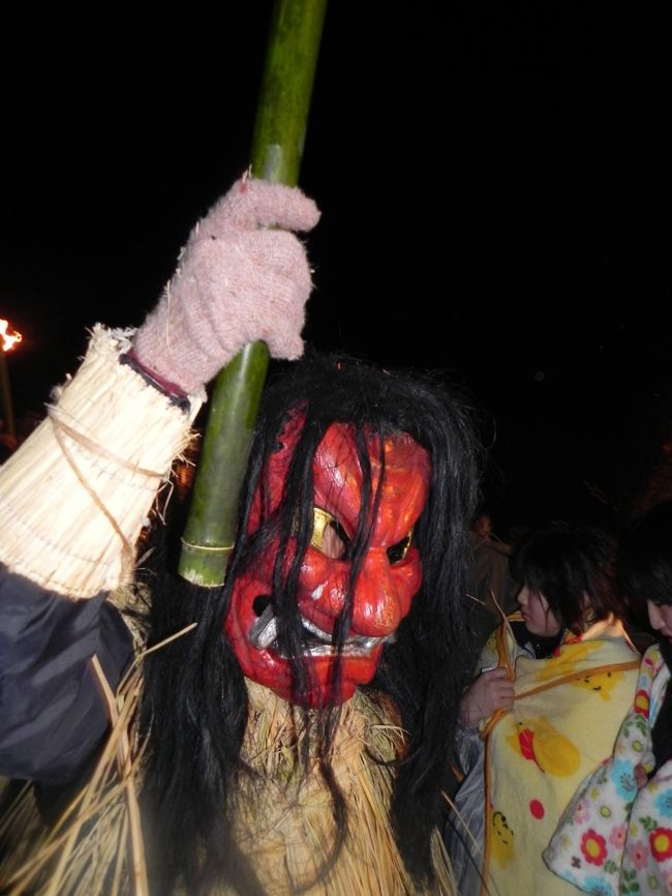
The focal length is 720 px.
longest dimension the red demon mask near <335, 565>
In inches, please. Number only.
10.7
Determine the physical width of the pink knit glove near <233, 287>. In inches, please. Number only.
4.0
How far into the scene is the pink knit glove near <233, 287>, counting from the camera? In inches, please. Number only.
19.1
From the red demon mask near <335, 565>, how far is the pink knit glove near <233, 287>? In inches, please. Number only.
12.8
